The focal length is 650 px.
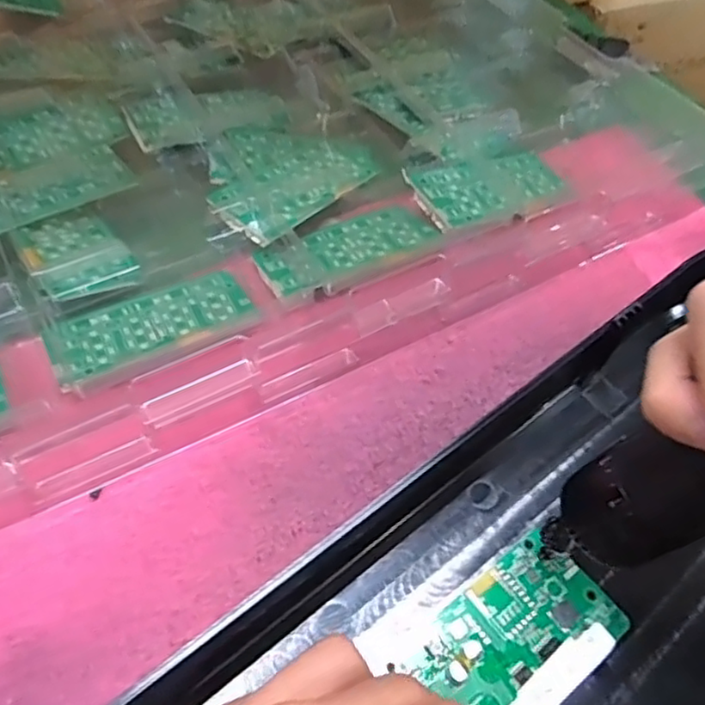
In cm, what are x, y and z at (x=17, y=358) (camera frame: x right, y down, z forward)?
(-15.1, 0.3, 29.6)

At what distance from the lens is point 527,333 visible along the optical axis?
0.330 meters

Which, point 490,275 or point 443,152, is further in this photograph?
point 443,152

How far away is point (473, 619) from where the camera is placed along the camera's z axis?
0.796 ft

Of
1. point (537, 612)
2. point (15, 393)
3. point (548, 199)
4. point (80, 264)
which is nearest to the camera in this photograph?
point (537, 612)

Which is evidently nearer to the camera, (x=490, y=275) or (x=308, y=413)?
(x=308, y=413)

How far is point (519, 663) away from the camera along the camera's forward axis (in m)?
0.233

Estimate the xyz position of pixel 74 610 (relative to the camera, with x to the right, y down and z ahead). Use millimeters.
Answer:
(-104, 97, 245)

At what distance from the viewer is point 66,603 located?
9.69 inches

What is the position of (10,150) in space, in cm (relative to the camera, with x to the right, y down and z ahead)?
(-19.3, -11.4, 37.0)

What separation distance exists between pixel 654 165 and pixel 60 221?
1.123ft

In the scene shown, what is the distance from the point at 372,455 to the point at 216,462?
68 millimetres

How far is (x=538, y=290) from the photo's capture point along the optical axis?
34.4 centimetres

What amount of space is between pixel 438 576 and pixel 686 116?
0.310 metres

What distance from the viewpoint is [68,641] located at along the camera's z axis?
0.238m

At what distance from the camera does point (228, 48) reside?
1.442ft

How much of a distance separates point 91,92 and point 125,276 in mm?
144

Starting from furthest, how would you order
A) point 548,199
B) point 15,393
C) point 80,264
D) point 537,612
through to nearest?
point 548,199
point 80,264
point 15,393
point 537,612

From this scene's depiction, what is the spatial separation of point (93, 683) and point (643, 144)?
403 mm

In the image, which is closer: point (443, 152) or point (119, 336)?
point (119, 336)

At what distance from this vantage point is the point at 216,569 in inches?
10.11

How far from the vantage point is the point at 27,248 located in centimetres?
32.7

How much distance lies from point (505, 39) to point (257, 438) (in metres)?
0.339
